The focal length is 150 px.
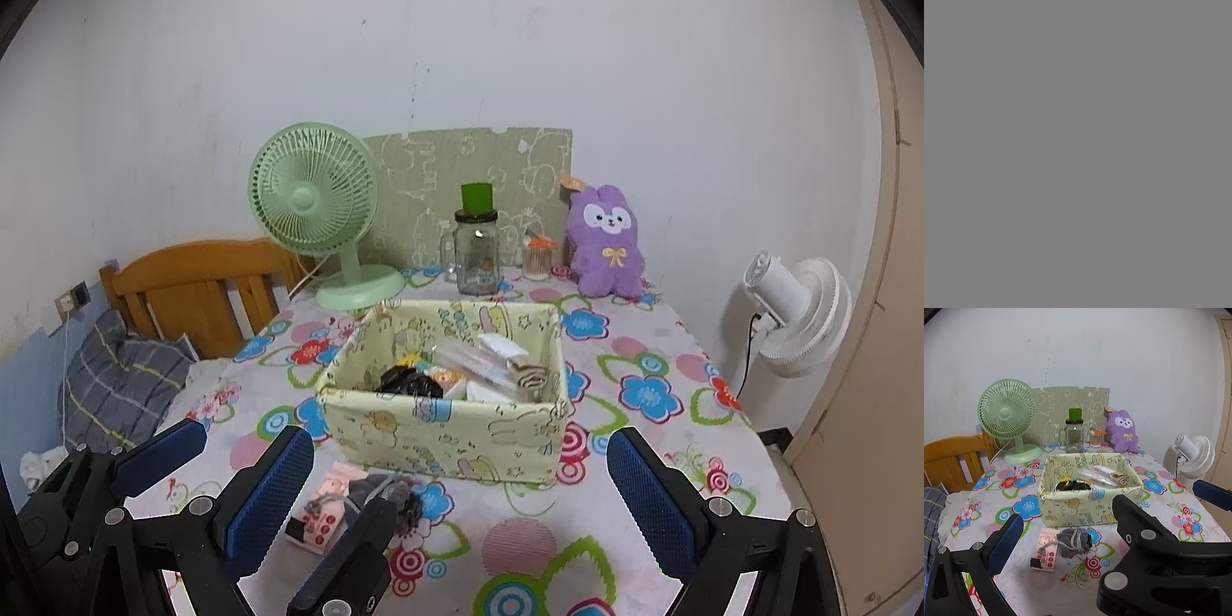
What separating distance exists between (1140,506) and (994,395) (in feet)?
1.789

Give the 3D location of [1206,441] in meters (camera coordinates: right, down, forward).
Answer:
(0.742, -0.140, 0.600)

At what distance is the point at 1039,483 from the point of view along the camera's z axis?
0.844 ft

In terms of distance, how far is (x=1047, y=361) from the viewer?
0.540 m

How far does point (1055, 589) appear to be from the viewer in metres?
0.162

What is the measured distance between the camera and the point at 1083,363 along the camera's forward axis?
1.863ft

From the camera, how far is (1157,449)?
0.833 m

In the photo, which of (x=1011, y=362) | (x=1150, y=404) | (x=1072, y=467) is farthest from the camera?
(x=1150, y=404)

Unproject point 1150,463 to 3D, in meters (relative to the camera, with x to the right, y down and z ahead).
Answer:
(0.293, 0.003, 0.541)

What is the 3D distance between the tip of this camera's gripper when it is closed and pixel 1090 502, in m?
0.123

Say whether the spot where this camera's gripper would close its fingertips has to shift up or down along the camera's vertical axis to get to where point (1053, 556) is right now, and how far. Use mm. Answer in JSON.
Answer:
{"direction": "down", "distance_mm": 118}

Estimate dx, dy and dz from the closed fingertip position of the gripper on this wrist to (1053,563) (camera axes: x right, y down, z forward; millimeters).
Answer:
(-48, 125, 74)

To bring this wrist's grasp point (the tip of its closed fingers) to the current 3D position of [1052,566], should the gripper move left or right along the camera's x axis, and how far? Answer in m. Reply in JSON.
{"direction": "left", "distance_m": 0.050}

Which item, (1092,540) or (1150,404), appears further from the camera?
(1150,404)

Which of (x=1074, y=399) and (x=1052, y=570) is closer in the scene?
(x=1052, y=570)

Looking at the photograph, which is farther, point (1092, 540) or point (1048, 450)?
point (1048, 450)

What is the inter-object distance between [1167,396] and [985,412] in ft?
2.962

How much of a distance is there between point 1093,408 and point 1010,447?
46.2 cm

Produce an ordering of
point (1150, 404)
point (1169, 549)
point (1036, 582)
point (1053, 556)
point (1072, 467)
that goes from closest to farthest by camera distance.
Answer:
1. point (1169, 549)
2. point (1036, 582)
3. point (1053, 556)
4. point (1072, 467)
5. point (1150, 404)

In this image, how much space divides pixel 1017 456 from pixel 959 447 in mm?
407

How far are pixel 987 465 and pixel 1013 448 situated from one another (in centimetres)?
23.3

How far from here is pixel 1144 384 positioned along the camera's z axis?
643mm

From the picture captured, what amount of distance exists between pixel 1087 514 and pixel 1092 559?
87 millimetres

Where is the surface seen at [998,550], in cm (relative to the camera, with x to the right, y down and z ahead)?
(-5.0, 5.3, 6.7)

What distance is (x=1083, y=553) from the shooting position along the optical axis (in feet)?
0.742

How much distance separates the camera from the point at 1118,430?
621 millimetres

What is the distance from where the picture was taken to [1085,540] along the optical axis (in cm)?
21.9
